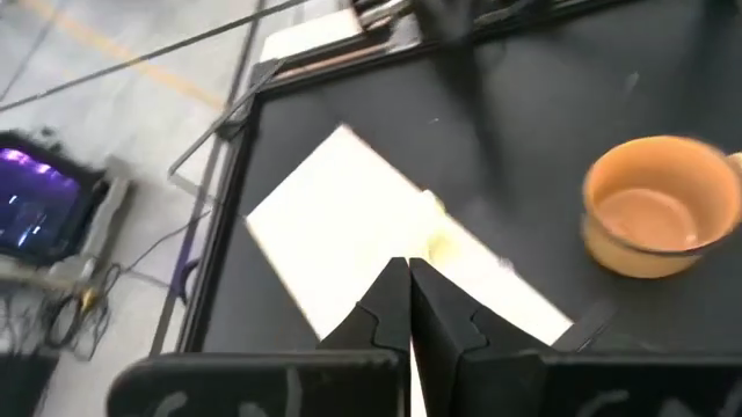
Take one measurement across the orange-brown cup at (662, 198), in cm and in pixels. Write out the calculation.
True size ≈ 12.5 cm
Edges: (662, 136), (662, 276)
Size in pixels = 276 - 136 = 140 px
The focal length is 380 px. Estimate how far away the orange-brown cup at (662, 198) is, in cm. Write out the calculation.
Depth = focal length · true size / size in pixels = 380 · 12.5 / 140 = 33.9 cm
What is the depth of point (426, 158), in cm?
51.9
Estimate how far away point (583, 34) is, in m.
0.503
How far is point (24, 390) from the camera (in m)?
1.819
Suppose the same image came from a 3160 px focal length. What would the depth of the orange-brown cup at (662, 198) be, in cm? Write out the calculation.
Depth = focal length · true size / size in pixels = 3160 · 12.5 / 140 = 282.1 cm
